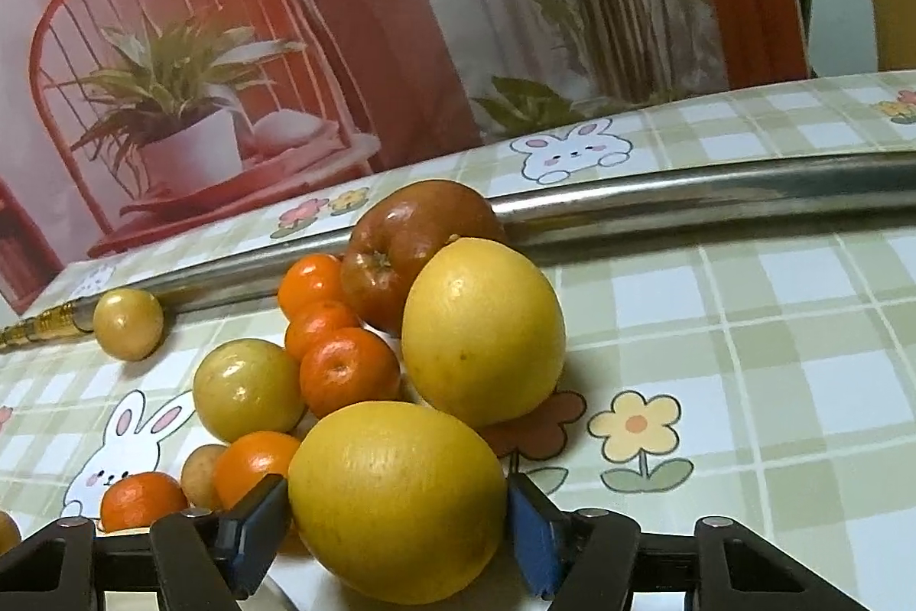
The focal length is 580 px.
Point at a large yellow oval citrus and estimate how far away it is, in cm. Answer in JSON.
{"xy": [398, 495], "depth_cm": 11.8}
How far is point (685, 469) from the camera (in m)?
0.156
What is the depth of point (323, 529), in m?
0.123
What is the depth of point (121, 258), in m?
0.553
